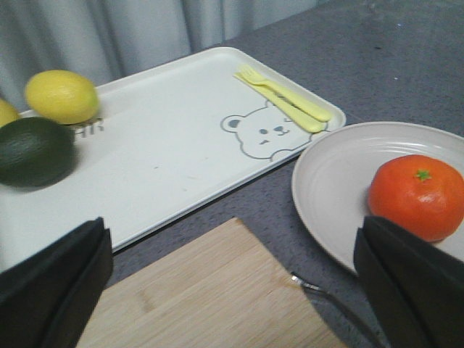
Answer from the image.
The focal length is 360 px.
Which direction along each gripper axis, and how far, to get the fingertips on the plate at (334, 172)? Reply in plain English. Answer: Measured from the fingertips in the gripper's own frame, the plate at (334, 172) lies 10.4 cm to the right, 6.4 cm down and 22.8 cm forward.
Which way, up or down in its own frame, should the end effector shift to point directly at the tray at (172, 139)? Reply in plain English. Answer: In the gripper frame, pointing straight at the tray at (172, 139) requires the gripper to move down.
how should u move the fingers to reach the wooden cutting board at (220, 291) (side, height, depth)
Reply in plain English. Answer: In gripper coordinates, the offset from the fingertips to the wooden cutting board at (220, 291) is 0.7 cm to the left, 10.6 cm down and 10.9 cm forward.
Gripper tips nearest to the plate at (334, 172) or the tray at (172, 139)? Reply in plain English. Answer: Measured against the plate at (334, 172) and the tray at (172, 139), the gripper tips sit closer to the plate.
